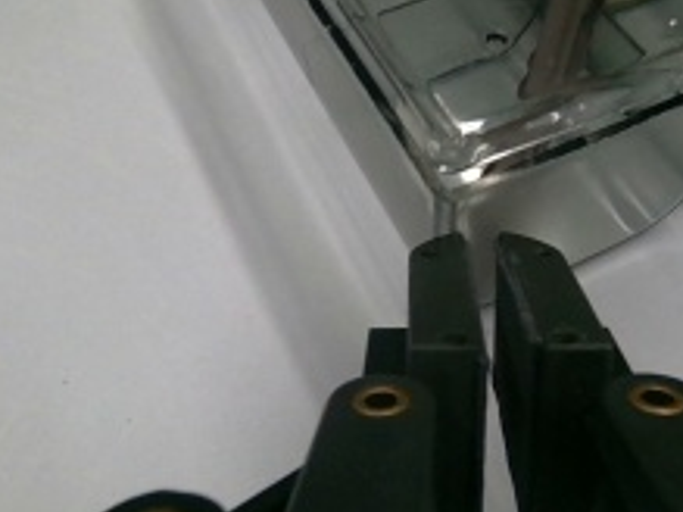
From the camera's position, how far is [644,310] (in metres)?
0.131

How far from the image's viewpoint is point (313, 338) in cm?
13.5

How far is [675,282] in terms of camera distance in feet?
0.439

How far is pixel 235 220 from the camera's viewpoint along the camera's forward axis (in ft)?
0.497

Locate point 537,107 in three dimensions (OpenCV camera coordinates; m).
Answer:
(0.030, -0.023, 0.101)

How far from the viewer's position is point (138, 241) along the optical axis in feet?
0.495

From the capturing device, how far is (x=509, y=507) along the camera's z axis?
0.100m

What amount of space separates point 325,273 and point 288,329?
0.014 metres

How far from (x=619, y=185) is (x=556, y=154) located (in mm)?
24

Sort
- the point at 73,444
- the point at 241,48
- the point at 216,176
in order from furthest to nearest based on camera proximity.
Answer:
1. the point at 241,48
2. the point at 216,176
3. the point at 73,444

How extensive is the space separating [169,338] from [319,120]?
6.2 cm

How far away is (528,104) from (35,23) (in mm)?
148

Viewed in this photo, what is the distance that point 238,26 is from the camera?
18.5 centimetres

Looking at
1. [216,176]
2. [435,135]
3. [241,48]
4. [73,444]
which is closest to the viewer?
[435,135]

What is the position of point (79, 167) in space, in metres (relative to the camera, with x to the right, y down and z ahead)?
(-0.059, -0.021, 0.164)

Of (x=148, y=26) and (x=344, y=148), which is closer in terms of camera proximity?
(x=344, y=148)

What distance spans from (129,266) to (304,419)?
0.051 meters

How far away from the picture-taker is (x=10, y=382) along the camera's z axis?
13.7 cm

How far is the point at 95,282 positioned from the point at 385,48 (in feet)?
0.259

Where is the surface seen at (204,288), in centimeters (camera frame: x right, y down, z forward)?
(-2.7, 0.7, 14.3)

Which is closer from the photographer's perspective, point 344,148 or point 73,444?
point 73,444

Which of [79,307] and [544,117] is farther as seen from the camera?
[79,307]

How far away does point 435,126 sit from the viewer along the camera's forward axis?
0.326 feet
